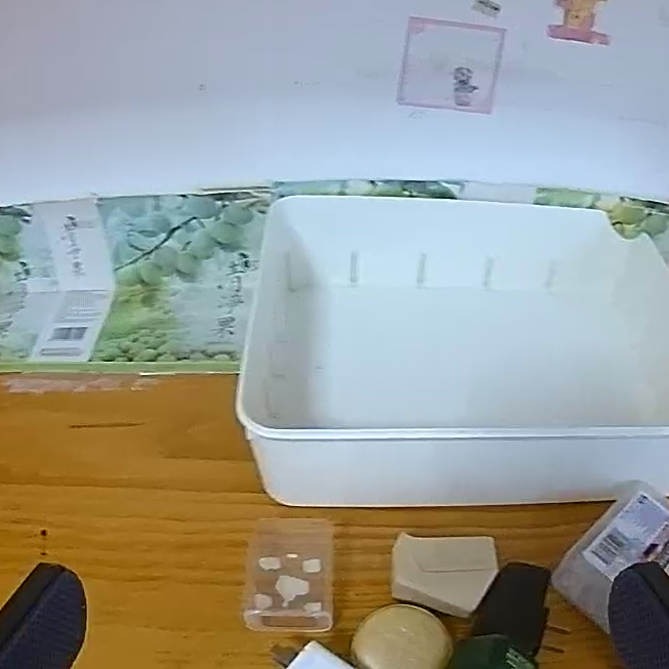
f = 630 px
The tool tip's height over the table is 0.21 m.
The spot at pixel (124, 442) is 0.00 m above the table.
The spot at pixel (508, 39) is 0.22 m above the table.
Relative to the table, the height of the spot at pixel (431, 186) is 0.10 m.
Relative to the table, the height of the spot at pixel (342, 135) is 0.14 m.
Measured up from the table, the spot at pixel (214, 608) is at 0.00 m.
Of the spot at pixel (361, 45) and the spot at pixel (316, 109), the spot at pixel (361, 45) is higher.
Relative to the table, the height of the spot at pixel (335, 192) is 0.09 m.
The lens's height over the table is 0.33 m.
